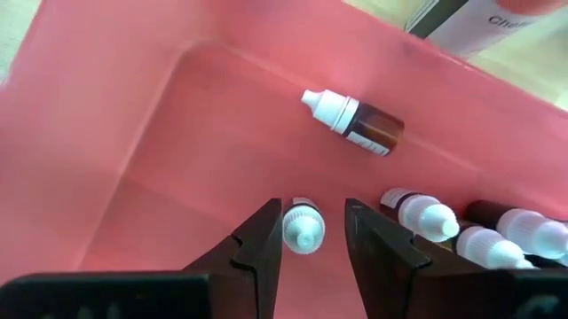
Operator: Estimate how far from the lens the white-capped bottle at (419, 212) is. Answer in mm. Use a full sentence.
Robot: From where the picture was taken, the white-capped bottle at (419, 212) is about 111 millimeters away.
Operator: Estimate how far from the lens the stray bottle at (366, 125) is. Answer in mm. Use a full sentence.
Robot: From where the picture was taken, the stray bottle at (366, 125) is about 132 millimeters away.
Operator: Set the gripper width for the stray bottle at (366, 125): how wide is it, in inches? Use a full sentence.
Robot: A gripper closing on the stray bottle at (366, 125) needs an opening of about 0.7 inches.
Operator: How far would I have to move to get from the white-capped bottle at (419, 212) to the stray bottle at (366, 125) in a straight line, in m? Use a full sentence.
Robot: The 3D distance between the white-capped bottle at (419, 212) and the stray bottle at (366, 125) comes to 0.044 meters.
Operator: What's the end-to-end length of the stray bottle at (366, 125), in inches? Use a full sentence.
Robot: The span of the stray bottle at (366, 125) along its longest direction is 1.9 inches.
